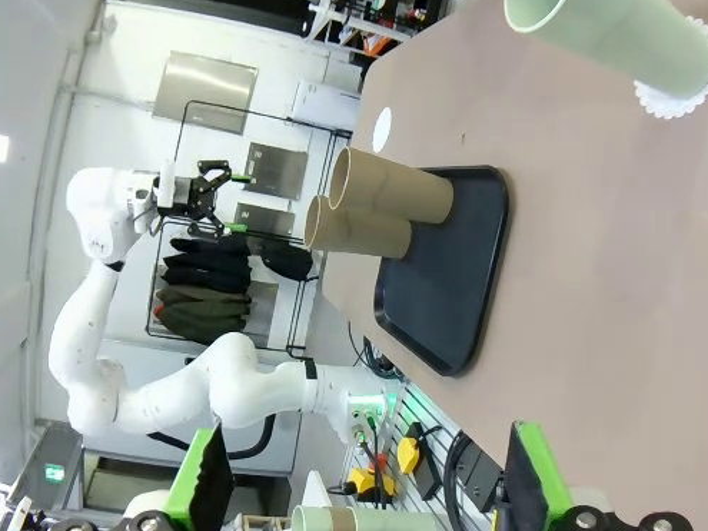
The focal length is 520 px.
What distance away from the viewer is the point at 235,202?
14.246 feet

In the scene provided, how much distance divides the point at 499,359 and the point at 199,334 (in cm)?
387.5

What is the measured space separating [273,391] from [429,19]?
8.724ft

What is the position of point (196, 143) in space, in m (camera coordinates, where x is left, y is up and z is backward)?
(1.339, 1.046, -4.221)

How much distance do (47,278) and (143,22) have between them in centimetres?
242.5

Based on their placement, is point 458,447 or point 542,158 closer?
point 542,158

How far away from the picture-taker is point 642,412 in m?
0.348

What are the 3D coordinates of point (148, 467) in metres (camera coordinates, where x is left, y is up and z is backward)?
(2.139, -2.060, -4.794)

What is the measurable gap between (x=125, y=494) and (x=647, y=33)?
18.659 ft

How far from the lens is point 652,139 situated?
1.244 feet

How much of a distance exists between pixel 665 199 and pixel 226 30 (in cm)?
457.0

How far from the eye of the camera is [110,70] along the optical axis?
4.004m

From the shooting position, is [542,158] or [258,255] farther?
[258,255]

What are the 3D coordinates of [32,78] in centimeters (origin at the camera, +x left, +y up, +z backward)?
(225.4, 134.4, -300.2)

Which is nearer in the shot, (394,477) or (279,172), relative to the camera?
(394,477)

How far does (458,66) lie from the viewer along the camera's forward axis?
2.490ft

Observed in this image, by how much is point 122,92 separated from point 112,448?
309.2 cm

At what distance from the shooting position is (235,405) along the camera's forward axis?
996 mm

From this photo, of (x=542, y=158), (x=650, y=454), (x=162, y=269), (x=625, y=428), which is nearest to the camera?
(x=650, y=454)

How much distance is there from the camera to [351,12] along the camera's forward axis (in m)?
3.032

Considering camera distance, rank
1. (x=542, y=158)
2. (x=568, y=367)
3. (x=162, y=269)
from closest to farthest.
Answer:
(x=568, y=367)
(x=542, y=158)
(x=162, y=269)

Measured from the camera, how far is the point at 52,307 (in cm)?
412.5

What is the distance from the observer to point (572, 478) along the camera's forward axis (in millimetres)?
402
